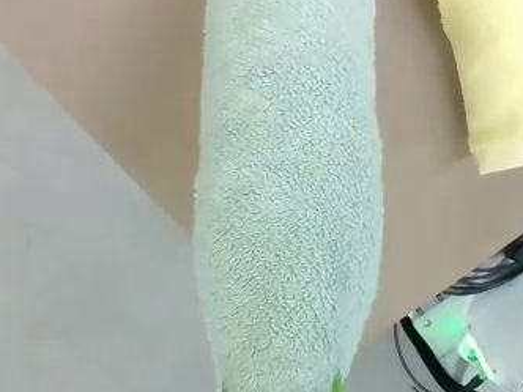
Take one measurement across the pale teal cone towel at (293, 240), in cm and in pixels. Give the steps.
True size ≈ 5.0 cm
Edges: (194, 240), (382, 240)
Size in pixels = 382 - 194 = 188 px
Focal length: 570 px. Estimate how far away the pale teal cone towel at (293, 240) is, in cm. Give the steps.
Depth = focal length * true size / size in pixels = 570 * 5.0 / 188 = 15.2 cm
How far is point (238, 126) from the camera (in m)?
0.157
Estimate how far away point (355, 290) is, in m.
0.140
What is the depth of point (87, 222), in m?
1.455
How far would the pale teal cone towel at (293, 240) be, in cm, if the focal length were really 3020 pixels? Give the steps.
Depth = focal length * true size / size in pixels = 3020 * 5.0 / 188 = 80.3 cm
